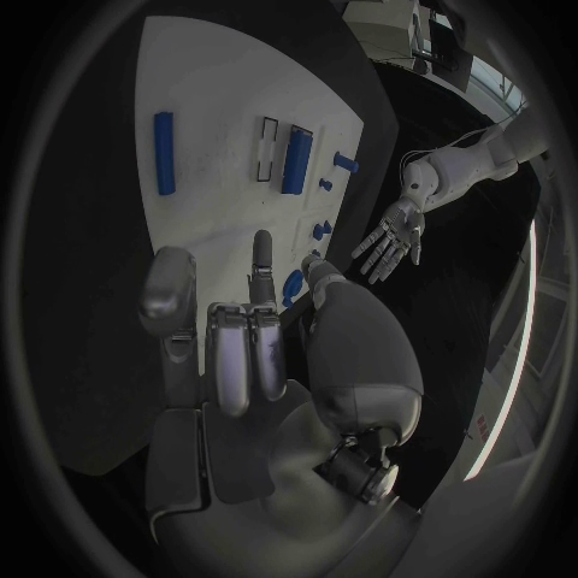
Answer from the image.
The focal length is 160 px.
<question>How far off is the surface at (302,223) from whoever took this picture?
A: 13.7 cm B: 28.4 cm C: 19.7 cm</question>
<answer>B</answer>
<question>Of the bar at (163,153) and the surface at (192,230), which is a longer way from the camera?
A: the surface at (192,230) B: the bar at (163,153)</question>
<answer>A</answer>
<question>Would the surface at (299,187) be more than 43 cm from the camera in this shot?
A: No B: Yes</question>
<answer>A</answer>
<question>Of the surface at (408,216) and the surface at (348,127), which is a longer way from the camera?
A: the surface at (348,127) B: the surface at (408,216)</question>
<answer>B</answer>
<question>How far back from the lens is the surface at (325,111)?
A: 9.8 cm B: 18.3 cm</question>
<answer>B</answer>
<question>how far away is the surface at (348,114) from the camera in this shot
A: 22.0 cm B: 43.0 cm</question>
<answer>A</answer>
